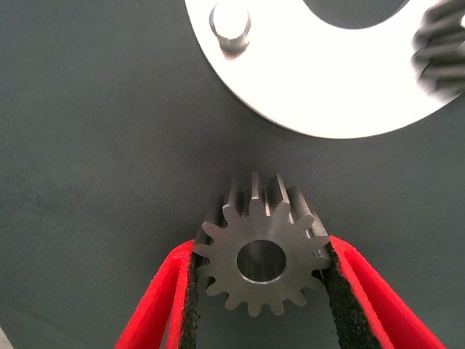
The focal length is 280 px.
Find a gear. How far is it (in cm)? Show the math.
Pixel: (260, 245)
Endpoints: (217, 294), (306, 204)
Apparent span = √((306 - 217)² + (294 - 204)²) = 127 px
Actual span ≈ 3.9 cm
Distance from the camera = focal length · actual span / apparent span = 280 · 3.9 / 127 = 8.6 cm
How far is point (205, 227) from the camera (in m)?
0.08
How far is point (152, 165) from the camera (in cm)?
14.5
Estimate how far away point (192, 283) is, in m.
0.08
